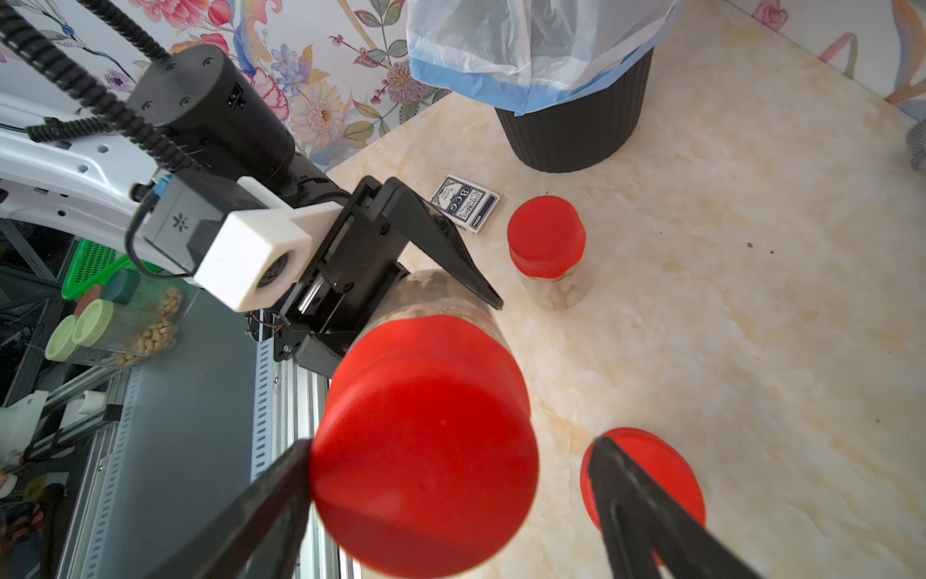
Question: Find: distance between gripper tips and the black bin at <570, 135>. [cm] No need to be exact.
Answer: Roughly 39 centimetres

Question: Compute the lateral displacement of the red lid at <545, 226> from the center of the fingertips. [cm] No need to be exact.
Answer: Right 8 centimetres

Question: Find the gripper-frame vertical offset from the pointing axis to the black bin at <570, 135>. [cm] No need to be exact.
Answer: Up 6 centimetres

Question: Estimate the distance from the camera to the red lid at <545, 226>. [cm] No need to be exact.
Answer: Roughly 29 centimetres

